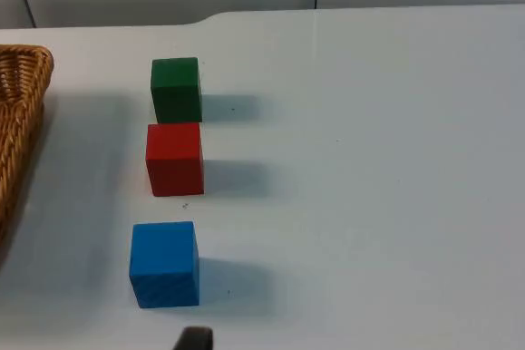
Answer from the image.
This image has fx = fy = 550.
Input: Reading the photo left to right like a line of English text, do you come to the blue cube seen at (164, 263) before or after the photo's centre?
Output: Before
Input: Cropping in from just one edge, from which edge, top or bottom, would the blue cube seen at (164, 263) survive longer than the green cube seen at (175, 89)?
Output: Top
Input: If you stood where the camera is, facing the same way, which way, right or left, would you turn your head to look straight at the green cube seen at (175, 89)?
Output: Left
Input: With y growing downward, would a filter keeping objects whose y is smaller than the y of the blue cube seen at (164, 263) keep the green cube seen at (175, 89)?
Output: Yes
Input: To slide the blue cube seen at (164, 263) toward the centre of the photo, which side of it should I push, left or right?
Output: Left
